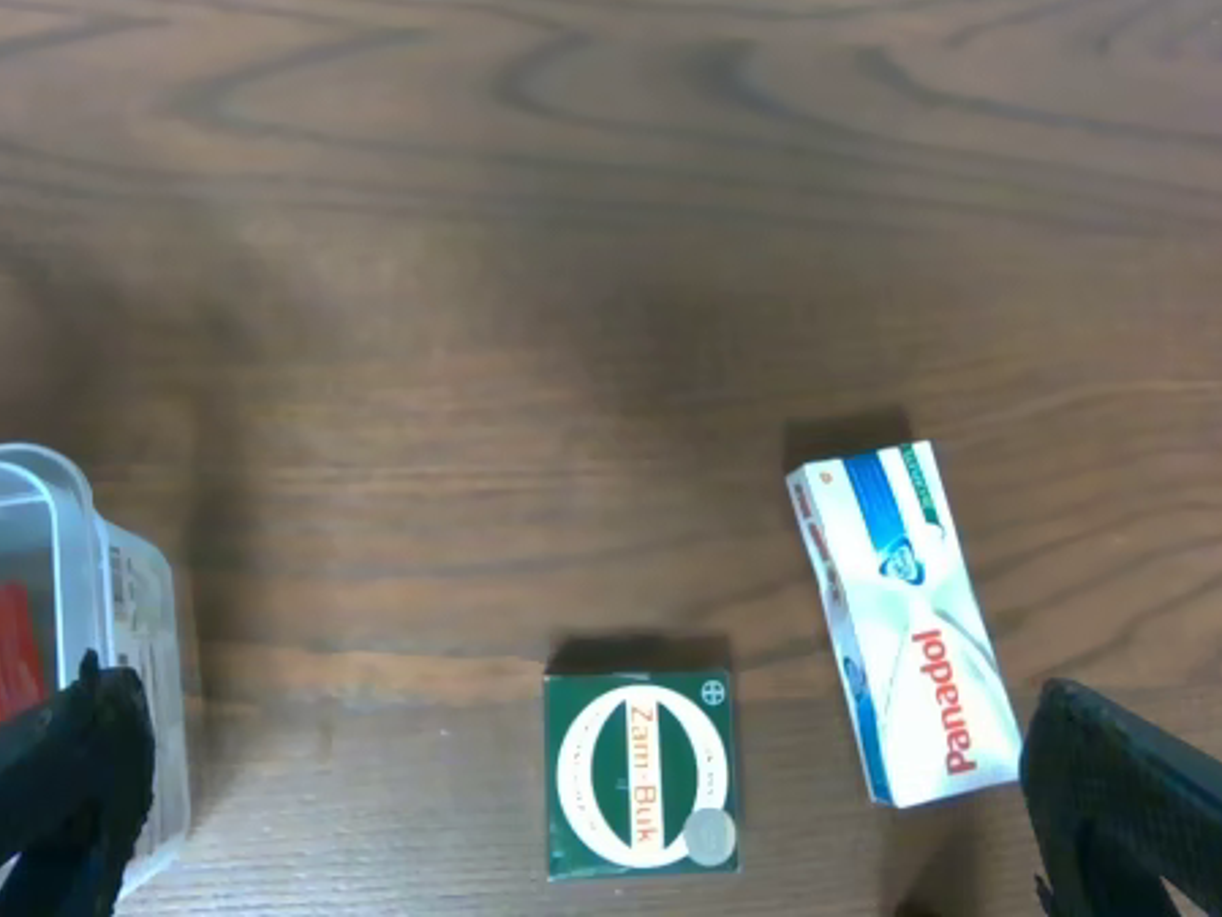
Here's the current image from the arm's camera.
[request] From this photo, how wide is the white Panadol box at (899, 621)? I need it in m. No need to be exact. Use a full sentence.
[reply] To grasp the white Panadol box at (899, 621), the gripper must open about 0.05 m.
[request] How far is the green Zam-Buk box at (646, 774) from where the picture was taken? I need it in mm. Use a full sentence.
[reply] The green Zam-Buk box at (646, 774) lies at roughly 286 mm from the camera.
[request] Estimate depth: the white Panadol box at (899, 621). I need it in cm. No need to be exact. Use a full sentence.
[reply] Along the camera's viewing axis, the white Panadol box at (899, 621) is 30 cm out.
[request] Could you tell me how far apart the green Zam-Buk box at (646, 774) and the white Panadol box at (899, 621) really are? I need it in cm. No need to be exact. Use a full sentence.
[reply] A straight line from the green Zam-Buk box at (646, 774) to the white Panadol box at (899, 621) would be 10 cm long.
